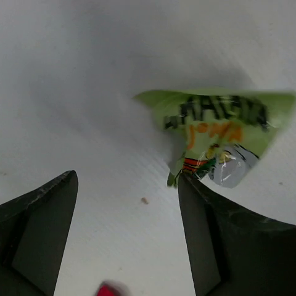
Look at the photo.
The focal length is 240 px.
the green packet @ 220,133 side relative to gripper (left/right): right
camera-to-green packet @ 220,133 distance (m): 0.14
